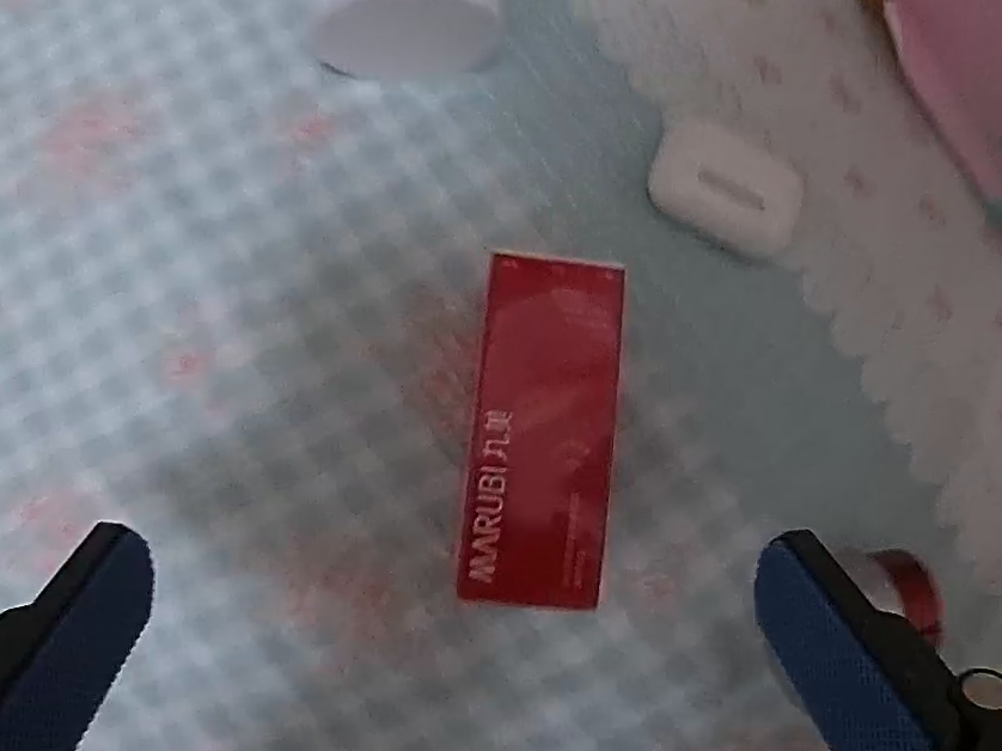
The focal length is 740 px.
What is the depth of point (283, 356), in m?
0.242
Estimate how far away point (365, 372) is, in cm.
24.3
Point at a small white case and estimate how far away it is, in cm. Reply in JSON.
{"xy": [712, 179], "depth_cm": 24.6}
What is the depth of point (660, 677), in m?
0.223
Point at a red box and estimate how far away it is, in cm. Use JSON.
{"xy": [553, 315], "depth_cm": 21.0}
